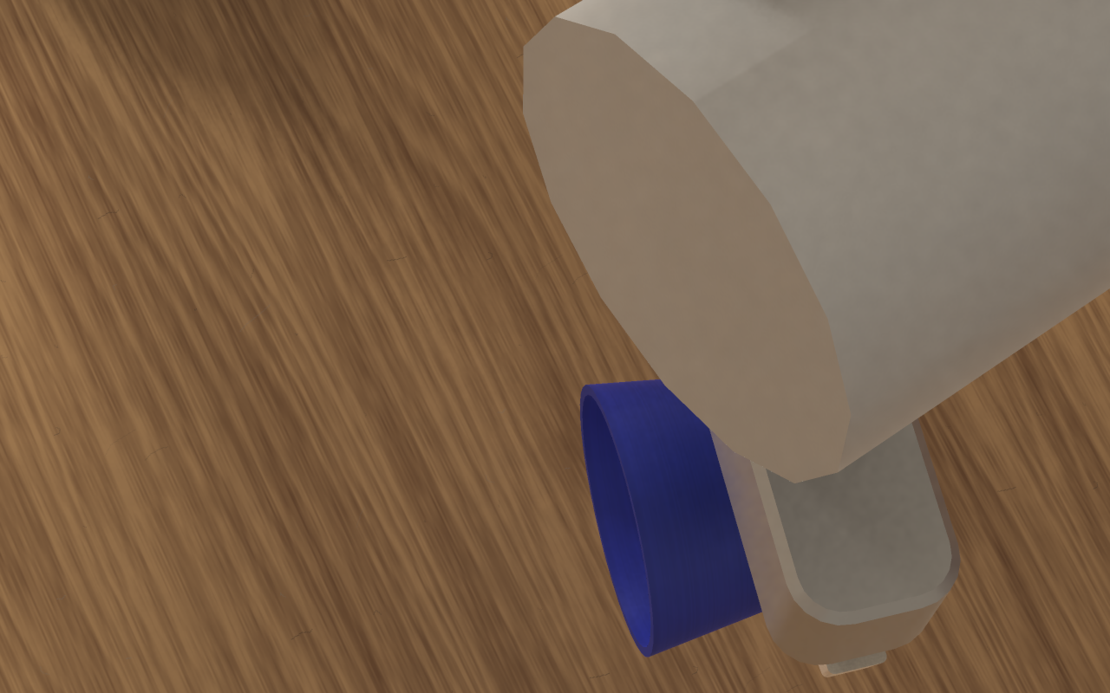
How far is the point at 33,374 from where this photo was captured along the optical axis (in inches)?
35.43

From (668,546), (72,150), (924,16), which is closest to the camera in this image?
(924,16)

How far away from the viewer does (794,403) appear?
21.13 inches

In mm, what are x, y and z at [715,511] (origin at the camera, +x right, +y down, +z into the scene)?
(46, 47, 763)

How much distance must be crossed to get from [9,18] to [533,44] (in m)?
0.433

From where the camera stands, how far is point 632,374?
93.2cm

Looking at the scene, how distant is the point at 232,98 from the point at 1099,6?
47.6 centimetres

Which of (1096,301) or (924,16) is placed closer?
(924,16)

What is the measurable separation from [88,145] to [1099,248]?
480 millimetres

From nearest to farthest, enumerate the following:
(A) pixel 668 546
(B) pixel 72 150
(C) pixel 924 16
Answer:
1. (C) pixel 924 16
2. (A) pixel 668 546
3. (B) pixel 72 150

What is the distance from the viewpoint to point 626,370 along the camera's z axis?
93.2 cm

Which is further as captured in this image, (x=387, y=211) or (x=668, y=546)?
(x=387, y=211)

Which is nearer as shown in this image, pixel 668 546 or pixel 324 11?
pixel 668 546

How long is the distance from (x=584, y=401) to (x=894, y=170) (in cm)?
31.3

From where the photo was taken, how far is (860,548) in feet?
2.213

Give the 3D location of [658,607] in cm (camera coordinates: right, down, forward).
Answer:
(3.0, 7.4, 76.5)

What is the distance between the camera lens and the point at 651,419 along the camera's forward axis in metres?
0.771

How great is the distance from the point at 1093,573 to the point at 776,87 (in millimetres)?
473

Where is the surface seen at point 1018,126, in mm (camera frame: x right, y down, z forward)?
(89, -42, 514)

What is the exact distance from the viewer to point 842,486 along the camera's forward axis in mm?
680

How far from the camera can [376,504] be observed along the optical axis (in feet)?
2.964

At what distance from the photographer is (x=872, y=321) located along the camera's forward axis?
508mm

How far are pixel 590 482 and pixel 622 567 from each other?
2.8 cm
